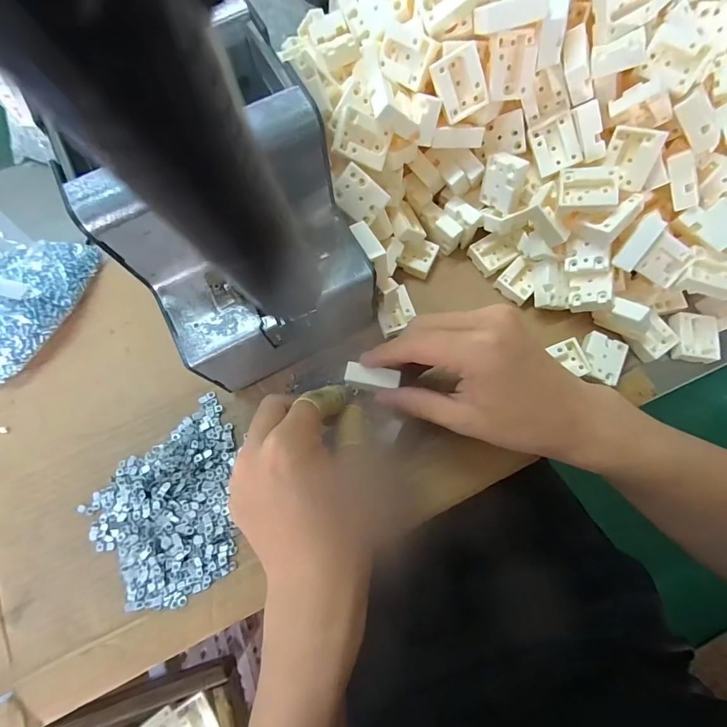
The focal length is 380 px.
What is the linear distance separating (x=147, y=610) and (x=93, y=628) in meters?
0.035

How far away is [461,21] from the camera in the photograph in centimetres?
23.5

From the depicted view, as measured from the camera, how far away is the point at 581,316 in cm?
30.4

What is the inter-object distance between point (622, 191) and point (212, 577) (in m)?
0.376

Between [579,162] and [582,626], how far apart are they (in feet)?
1.407

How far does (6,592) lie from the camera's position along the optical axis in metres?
0.255

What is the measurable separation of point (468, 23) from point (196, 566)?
38.7cm

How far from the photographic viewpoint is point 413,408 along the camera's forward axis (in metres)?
0.230

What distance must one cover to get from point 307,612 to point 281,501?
5.4 centimetres

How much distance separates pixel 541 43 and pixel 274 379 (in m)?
0.279

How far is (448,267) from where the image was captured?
1.057 ft

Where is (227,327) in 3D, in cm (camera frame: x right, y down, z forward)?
(-8.0, -2.1, 22.5)

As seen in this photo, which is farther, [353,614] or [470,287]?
[470,287]

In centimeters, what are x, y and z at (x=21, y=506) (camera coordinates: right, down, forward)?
(-24.2, 10.1, 27.1)

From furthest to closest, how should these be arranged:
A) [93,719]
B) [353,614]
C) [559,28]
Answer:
[93,719]
[559,28]
[353,614]

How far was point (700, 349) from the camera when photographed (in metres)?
0.291

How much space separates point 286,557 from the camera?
19.0cm

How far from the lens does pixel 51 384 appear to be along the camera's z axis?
0.293m

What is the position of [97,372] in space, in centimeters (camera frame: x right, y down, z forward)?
(-20.8, 0.7, 29.8)

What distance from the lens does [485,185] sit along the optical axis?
0.945ft

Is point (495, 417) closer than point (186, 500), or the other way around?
point (495, 417)

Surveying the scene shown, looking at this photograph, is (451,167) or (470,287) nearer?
(451,167)

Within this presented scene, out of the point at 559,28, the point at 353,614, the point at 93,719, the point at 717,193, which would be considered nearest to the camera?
the point at 353,614
